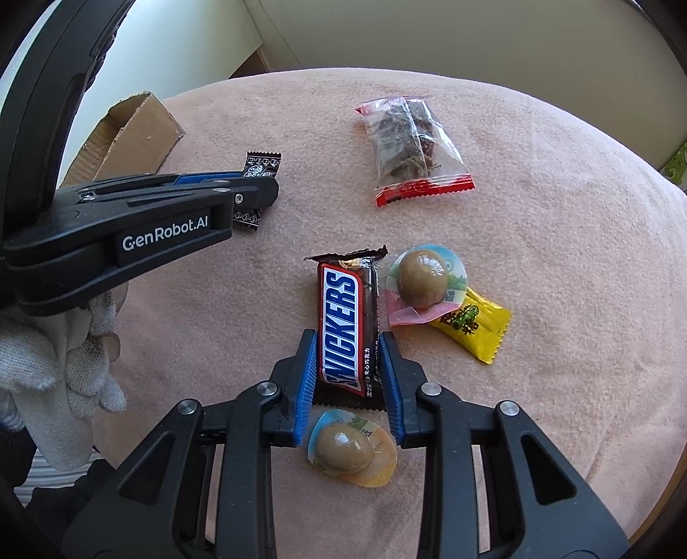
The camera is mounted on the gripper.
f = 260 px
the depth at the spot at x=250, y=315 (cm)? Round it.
about 14 cm
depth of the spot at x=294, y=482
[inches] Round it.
about 4 in
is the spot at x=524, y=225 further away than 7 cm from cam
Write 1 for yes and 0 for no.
1
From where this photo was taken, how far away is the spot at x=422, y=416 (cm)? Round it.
about 7 cm
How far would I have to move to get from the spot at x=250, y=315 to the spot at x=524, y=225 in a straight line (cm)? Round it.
about 16 cm
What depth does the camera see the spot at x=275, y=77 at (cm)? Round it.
about 20 cm
